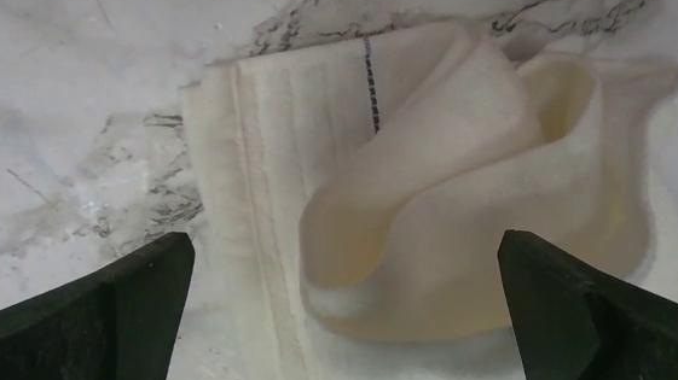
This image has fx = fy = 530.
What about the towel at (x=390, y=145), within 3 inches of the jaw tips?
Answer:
Yes.
